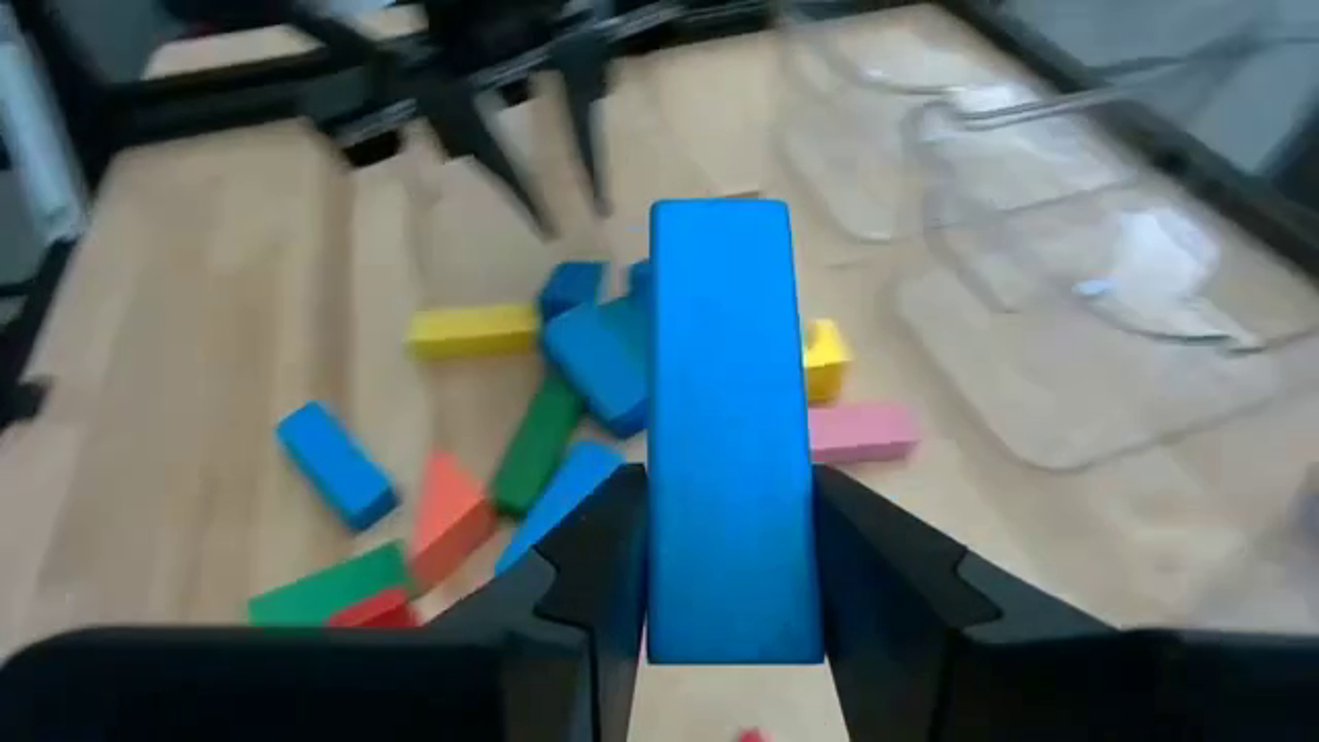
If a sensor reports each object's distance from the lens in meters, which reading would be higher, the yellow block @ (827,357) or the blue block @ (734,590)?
the yellow block
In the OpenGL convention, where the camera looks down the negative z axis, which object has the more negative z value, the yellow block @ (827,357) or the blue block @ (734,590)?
the yellow block
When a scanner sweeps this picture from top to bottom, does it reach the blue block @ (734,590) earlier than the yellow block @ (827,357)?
no
